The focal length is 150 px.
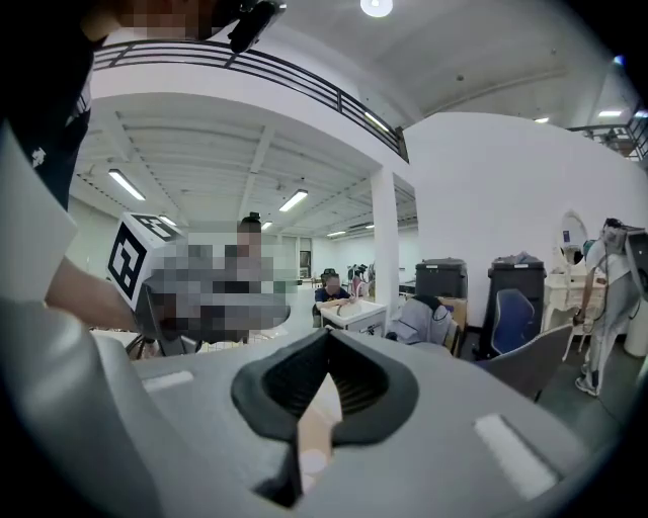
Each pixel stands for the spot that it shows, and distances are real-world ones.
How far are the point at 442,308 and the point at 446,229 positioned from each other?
1614 mm

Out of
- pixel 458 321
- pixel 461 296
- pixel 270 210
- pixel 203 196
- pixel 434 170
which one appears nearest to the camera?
pixel 458 321

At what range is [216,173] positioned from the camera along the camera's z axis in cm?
216.4

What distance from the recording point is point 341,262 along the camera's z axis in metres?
6.866

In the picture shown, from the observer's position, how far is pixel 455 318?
3.760ft

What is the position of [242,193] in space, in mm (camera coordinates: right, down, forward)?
(-1973, -1369, 3080)

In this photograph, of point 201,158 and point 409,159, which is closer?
point 201,158

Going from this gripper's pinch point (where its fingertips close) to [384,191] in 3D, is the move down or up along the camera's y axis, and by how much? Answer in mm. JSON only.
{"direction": "up", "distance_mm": 893}

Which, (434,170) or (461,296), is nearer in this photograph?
(461,296)

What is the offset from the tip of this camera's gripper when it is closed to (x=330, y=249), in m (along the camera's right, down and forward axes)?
(0.094, -0.238, 6.729)

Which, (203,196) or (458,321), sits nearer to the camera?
(458,321)

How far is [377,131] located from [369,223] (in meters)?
3.461

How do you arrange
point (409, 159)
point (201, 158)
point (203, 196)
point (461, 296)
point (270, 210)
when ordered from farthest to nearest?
point (270, 210) > point (203, 196) > point (409, 159) > point (201, 158) > point (461, 296)

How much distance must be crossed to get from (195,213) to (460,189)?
6.561 meters

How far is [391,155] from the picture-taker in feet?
6.797

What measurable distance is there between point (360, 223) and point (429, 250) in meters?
3.518

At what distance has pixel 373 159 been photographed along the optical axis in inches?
70.32

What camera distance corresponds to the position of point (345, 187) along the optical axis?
3.151 meters

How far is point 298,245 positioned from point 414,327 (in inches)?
212.19

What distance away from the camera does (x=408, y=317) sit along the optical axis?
1109 millimetres

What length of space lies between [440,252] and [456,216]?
614 mm

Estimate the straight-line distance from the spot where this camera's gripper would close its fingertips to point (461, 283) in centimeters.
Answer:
189.6

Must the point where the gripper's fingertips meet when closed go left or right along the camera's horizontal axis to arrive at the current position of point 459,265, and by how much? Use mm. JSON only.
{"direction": "right", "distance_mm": 1426}

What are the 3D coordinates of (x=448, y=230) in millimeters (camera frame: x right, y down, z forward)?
(1848, -361, 1991)

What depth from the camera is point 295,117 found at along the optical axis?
115.7 cm

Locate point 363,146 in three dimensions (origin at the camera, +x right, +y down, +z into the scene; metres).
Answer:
(0.452, -1.378, 1.689)

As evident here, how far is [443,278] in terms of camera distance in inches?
55.91
